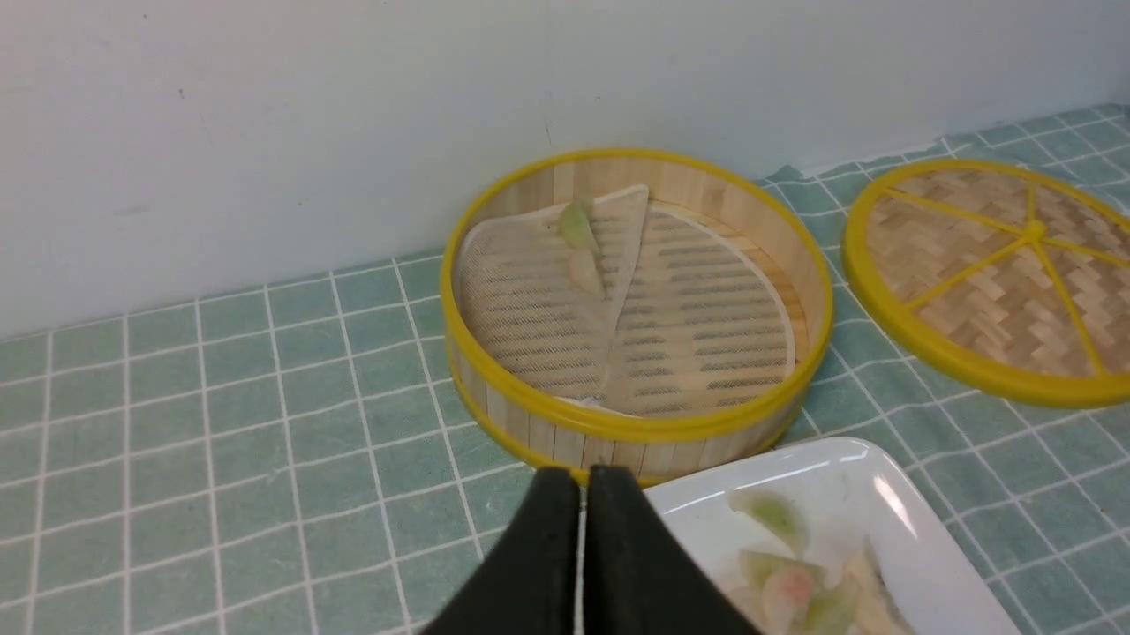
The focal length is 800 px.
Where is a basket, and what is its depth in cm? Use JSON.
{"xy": [559, 433], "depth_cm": 46.0}
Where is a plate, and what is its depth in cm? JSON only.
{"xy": [849, 488], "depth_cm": 48.8}
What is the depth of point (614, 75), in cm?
56.7
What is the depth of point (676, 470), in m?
0.47
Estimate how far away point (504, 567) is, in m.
0.09
